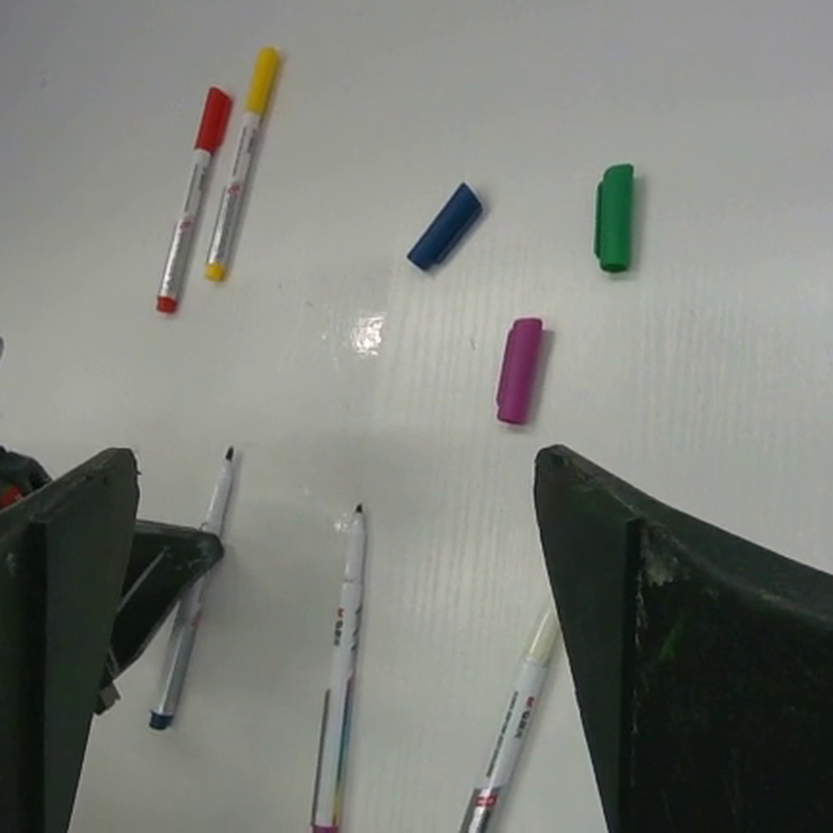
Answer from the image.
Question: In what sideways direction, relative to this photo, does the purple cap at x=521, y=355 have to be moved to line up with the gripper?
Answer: left

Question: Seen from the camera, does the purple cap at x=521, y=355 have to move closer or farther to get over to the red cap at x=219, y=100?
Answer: farther

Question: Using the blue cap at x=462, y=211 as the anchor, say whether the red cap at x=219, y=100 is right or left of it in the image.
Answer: left

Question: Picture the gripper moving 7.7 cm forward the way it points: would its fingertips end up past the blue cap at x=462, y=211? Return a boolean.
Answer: false

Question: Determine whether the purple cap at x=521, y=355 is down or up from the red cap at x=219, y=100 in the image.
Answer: down

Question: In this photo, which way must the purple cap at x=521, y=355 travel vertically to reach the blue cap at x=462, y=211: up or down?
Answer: up

